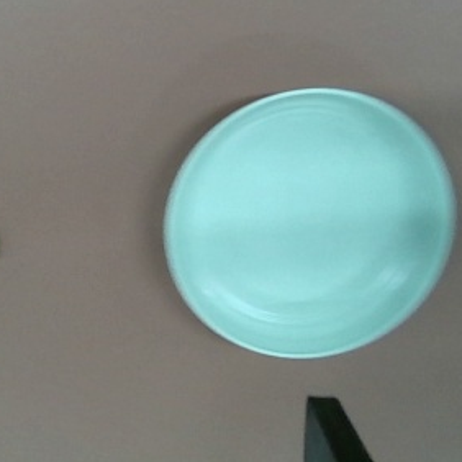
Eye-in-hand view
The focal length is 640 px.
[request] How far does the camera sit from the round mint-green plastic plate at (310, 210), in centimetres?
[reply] 45.9
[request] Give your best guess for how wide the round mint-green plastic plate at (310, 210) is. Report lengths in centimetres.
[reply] 20.3
